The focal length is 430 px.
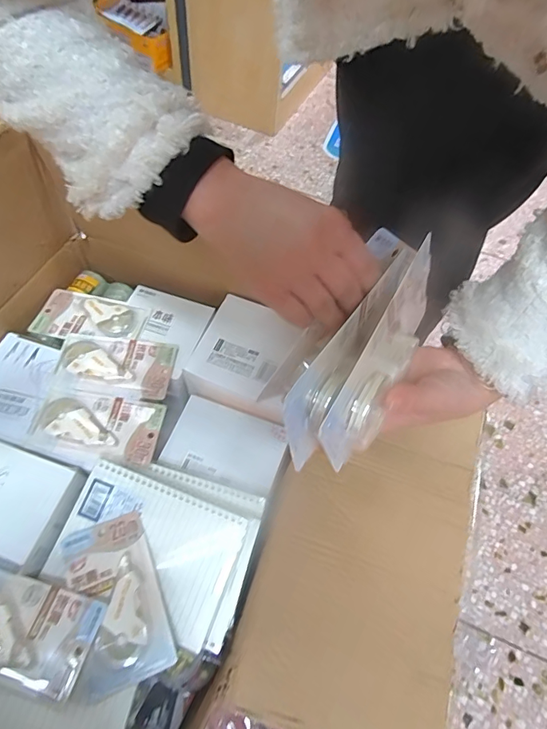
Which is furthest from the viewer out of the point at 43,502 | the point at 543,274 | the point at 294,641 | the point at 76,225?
the point at 76,225

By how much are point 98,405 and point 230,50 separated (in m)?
1.205

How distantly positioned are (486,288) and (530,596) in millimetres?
675

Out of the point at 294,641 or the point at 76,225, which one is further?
the point at 76,225

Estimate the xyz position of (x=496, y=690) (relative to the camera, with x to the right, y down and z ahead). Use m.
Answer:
(0.347, 0.507, 0.676)

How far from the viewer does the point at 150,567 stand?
1.603ft

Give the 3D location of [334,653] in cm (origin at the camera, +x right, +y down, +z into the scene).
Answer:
(6.2, 29.4, 44.1)

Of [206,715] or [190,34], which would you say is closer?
[206,715]

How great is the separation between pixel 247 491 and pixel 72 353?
0.310 metres

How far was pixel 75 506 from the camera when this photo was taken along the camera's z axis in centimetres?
52.4

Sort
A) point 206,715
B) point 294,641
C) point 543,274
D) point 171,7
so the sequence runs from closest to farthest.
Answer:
point 543,274 < point 206,715 < point 294,641 < point 171,7

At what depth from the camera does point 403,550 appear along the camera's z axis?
49.8 cm

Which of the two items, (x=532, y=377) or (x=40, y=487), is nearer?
(x=532, y=377)

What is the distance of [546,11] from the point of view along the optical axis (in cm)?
18.8

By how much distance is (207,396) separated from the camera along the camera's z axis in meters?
0.657

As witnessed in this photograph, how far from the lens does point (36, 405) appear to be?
0.581 m

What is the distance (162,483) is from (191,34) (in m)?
1.294

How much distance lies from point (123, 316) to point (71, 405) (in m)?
0.153

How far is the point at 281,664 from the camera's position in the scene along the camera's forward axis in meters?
0.429

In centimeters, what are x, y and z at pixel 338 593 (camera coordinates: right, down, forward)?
(7.0, 24.9, 47.2)

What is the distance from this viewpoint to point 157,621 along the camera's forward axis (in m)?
0.462

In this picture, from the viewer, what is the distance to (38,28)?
0.250m

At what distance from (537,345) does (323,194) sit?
1.074 m
